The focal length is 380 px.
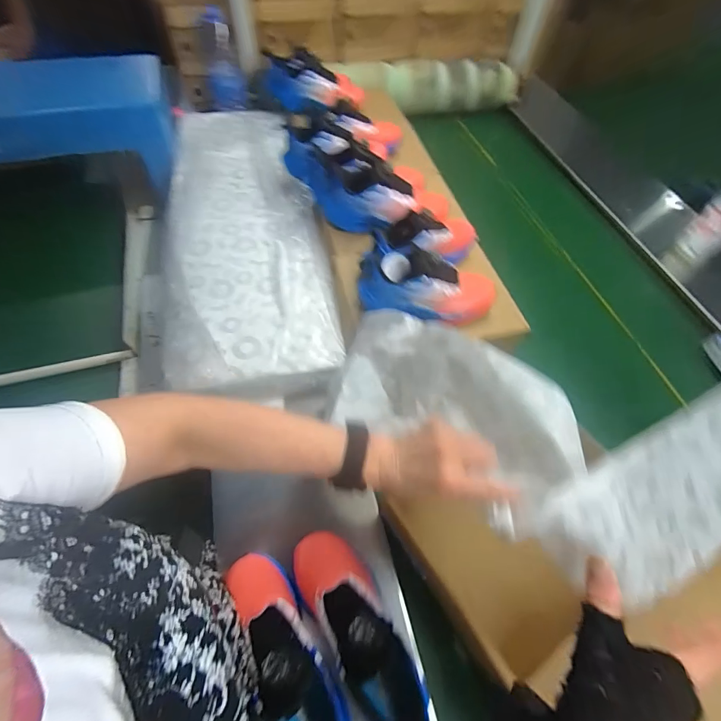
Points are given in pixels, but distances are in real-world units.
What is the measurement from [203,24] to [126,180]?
18.74 inches

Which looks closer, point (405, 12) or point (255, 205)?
point (255, 205)

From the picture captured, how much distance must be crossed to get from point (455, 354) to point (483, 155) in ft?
2.932

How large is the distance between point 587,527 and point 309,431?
0.251 metres

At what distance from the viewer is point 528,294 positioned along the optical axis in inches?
44.33

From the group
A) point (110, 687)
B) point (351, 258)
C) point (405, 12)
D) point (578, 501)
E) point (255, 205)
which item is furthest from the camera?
point (405, 12)

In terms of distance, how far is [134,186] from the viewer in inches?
38.57

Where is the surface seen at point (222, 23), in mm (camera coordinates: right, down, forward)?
(-368, -897, 1017)

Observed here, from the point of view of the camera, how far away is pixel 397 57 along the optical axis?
121.2cm

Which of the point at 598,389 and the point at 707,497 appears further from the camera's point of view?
the point at 598,389

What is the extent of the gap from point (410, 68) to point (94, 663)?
1.477 meters

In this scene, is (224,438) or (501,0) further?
(501,0)

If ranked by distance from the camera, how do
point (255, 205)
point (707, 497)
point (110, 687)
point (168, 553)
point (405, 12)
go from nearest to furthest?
point (110, 687) → point (168, 553) → point (707, 497) → point (255, 205) → point (405, 12)

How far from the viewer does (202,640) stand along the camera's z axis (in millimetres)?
257

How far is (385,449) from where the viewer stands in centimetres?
37.0

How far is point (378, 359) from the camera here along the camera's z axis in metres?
0.559

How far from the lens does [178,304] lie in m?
0.688

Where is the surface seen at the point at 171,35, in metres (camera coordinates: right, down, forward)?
(-0.502, -0.864, 1.017)

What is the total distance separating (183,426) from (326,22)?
1312 mm

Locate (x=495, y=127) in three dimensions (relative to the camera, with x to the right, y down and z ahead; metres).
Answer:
(0.427, -0.736, 1.207)

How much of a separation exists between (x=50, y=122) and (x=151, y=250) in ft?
0.986

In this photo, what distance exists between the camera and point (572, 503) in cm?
32.6

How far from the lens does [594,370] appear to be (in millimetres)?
1062
